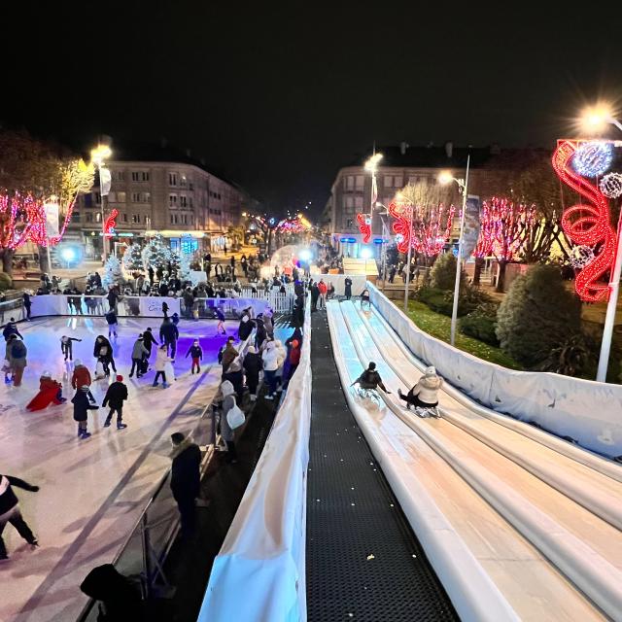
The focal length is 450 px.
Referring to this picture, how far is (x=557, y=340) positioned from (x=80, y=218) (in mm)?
60520

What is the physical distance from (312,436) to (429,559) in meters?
3.58

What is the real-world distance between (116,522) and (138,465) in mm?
1771

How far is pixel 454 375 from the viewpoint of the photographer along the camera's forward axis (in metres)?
10.2

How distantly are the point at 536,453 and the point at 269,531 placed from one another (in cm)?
478

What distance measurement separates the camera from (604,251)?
889 centimetres

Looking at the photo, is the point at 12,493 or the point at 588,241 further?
the point at 588,241

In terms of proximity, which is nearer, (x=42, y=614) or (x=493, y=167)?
(x=42, y=614)

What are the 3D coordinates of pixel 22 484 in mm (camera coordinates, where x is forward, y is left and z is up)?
(6031, 3886, -2340)

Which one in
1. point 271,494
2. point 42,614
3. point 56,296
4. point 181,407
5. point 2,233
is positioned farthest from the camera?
point 2,233

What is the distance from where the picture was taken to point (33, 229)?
1252 inches

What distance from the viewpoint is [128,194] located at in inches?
2266

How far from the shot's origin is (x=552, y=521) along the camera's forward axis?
4168 mm

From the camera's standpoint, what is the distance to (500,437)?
6965 millimetres

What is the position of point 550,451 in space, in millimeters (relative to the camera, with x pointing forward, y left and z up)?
(6422, -3440, -2017)

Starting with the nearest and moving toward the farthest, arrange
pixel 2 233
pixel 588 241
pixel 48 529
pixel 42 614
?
pixel 42 614 < pixel 48 529 < pixel 588 241 < pixel 2 233

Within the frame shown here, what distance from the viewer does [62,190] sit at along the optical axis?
34.0 meters

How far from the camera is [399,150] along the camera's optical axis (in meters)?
57.7

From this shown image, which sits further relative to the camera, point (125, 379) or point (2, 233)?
point (2, 233)

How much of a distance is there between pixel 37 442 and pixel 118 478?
2.66 meters

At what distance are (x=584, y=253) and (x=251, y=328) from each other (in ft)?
32.7

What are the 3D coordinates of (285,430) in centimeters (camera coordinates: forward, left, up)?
(491, 28, -131)

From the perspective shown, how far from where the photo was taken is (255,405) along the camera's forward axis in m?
9.70
